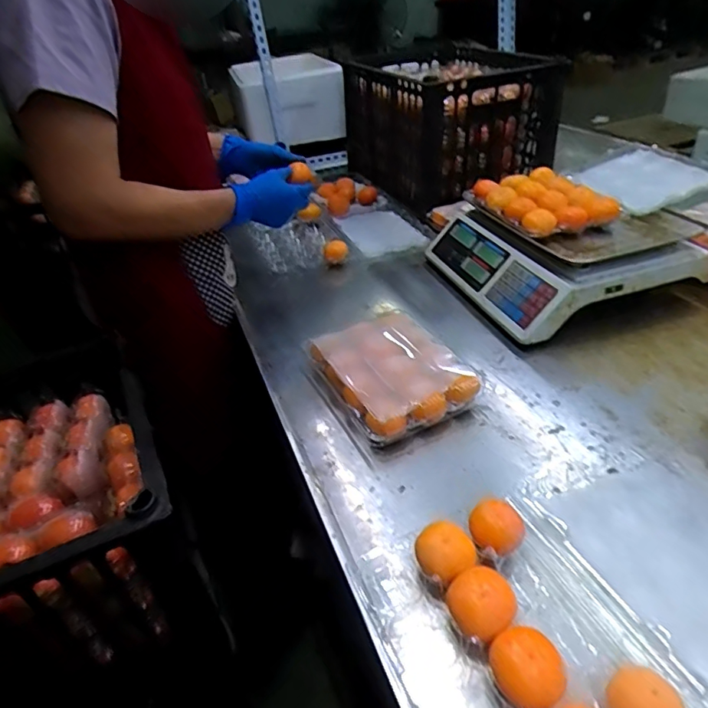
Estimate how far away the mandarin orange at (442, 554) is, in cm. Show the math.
Edge pixels: (424, 527), (460, 574)
Physical span ≈ 5.2 cm
Apparent span = √((460 - 424)² + (574 - 527)²) = 59 px
Focal length ≈ 510 px
Depth = focal length · physical span / apparent span = 510 · 5.2 / 59 = 44.9 cm
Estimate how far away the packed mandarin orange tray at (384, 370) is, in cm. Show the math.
Edge pixels: (354, 323), (434, 425)
Physical span ≈ 17.1 cm
Apparent span = √((434 - 354)² + (425 - 323)²) = 130 px
Depth = focal length · physical span / apparent span = 510 · 17.1 / 130 = 67.1 cm
